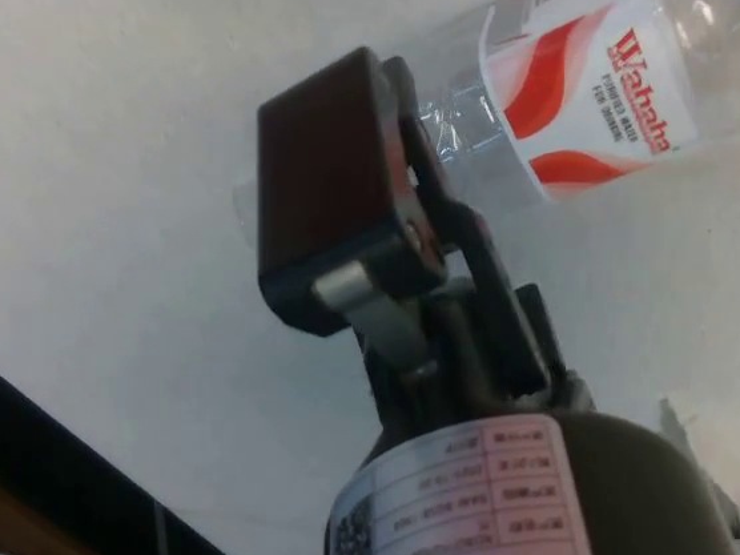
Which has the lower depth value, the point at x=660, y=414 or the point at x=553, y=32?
Looking at the point at x=660, y=414 and the point at x=553, y=32, what sits nearer the lens is the point at x=553, y=32.
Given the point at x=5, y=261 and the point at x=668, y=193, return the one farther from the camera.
From the camera's viewpoint, the farther of the point at x=5, y=261 and the point at x=668, y=193 is the point at x=5, y=261.
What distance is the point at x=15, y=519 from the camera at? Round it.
The point at x=15, y=519 lies at roughly 73 centimeters from the camera.
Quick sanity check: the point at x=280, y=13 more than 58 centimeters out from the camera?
no
